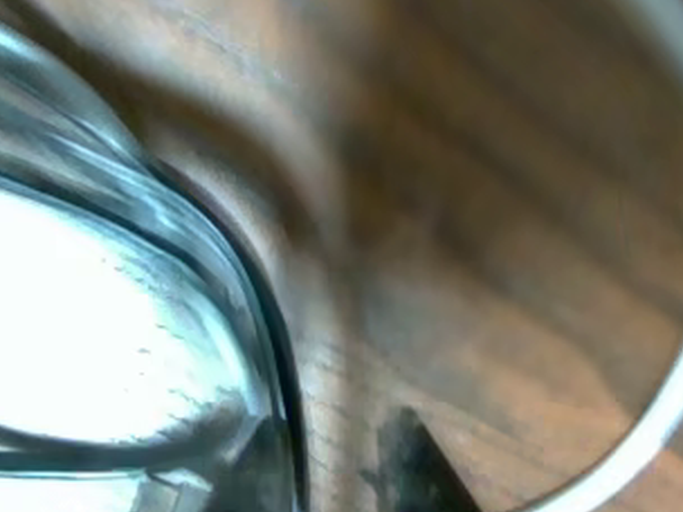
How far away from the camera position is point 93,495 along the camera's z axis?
0.440 feet

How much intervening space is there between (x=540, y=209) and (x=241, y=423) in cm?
6.2

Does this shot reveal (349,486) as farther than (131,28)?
Yes

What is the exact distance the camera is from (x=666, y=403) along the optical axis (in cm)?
12.7

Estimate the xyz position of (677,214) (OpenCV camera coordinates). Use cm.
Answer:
(5.2, -0.7, 11.4)

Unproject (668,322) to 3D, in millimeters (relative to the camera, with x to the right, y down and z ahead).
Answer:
(54, 11, 121)

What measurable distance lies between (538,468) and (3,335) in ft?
0.314

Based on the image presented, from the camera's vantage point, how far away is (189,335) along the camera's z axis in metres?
0.122

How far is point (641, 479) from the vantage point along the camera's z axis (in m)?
0.132

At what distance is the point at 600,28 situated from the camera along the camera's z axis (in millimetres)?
104

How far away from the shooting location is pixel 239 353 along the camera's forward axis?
123 mm

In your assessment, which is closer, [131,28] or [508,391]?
[131,28]

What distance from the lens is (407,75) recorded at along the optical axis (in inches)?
4.19

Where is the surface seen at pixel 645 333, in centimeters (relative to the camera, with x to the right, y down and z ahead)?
(5.0, 1.3, 12.2)

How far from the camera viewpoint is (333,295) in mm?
119

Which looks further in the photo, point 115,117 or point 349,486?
point 349,486

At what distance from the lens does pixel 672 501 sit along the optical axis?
0.440 feet

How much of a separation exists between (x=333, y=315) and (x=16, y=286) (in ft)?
0.172

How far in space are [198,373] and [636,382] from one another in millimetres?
74

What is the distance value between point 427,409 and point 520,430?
1.7cm
